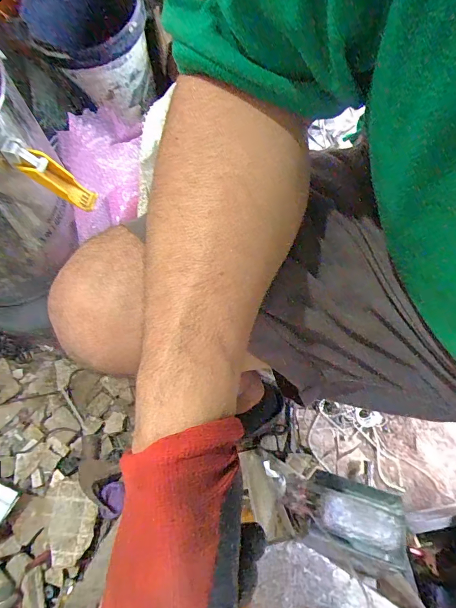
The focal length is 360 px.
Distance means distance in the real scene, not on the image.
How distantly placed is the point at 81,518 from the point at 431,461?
2.074 ft

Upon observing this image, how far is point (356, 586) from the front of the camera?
31.3 cm

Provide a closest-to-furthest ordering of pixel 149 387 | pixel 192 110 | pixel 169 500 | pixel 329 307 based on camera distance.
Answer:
1. pixel 169 500
2. pixel 149 387
3. pixel 192 110
4. pixel 329 307

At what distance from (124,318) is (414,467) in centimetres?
66.0

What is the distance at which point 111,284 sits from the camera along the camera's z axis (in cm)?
24.4

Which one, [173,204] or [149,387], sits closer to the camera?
[149,387]

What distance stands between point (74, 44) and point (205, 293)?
675mm

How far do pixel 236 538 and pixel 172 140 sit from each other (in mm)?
217

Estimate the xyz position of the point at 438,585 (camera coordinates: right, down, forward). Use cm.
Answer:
(30.7, 41.0, 52.6)

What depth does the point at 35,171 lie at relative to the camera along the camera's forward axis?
44.1 centimetres

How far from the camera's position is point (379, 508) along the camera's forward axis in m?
0.405

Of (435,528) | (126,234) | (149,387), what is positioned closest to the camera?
(149,387)

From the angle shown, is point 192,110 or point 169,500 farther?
point 192,110

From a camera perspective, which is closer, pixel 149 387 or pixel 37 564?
pixel 149 387

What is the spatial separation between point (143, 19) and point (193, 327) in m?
0.729

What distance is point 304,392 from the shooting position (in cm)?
36.7

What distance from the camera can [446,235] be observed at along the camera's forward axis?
21.1cm

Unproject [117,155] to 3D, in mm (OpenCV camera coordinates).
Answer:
(-179, -241, 586)

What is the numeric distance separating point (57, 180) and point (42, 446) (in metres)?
0.488

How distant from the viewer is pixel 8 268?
60.7 cm

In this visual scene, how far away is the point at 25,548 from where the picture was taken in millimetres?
610

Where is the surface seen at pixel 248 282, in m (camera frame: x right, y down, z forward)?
(0.012, -0.012, 0.210)

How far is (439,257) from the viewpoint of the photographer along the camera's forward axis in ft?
0.733
